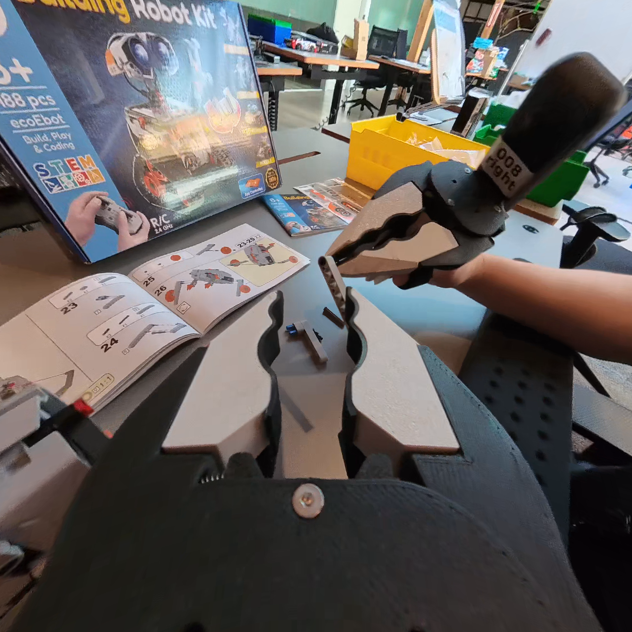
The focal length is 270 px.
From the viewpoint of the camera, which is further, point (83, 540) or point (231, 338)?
point (231, 338)

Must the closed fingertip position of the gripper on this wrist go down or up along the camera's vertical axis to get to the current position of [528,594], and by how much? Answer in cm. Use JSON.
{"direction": "down", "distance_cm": 5.6}

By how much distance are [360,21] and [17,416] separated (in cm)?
353.7

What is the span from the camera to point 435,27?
0.99 meters

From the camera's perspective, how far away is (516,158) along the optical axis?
7.44 inches

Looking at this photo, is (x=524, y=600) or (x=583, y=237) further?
(x=583, y=237)

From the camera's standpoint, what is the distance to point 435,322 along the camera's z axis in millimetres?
333

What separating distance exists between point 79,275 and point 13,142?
122 mm

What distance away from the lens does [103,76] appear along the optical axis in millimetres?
253

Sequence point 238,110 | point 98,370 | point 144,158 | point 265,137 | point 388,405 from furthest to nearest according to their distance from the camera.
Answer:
point 265,137 → point 238,110 → point 144,158 → point 98,370 → point 388,405

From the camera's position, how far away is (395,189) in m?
0.20

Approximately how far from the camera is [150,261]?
0.31m

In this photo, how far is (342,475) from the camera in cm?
20.1

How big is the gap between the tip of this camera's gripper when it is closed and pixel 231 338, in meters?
0.07

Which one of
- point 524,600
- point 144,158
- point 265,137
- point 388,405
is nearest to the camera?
point 524,600

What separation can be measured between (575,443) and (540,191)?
623 millimetres

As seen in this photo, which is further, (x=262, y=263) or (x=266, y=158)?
(x=266, y=158)

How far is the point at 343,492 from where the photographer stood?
0.168 ft

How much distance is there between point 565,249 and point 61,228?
124.0cm

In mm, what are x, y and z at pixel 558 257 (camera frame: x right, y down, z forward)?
(461, -111, 505)

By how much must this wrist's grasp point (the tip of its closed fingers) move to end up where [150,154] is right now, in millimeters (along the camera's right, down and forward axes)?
(-184, -166, 144)

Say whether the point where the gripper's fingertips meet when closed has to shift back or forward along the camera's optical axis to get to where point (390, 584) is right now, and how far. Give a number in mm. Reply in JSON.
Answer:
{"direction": "back", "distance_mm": 112}

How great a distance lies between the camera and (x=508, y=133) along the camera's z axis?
184 mm

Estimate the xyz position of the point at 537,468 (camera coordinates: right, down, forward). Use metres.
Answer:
(0.174, 0.120, 0.209)

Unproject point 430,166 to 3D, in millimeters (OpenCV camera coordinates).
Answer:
(95, -124, 220)

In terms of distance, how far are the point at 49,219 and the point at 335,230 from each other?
34.7 centimetres

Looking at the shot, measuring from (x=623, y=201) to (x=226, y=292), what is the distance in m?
5.31
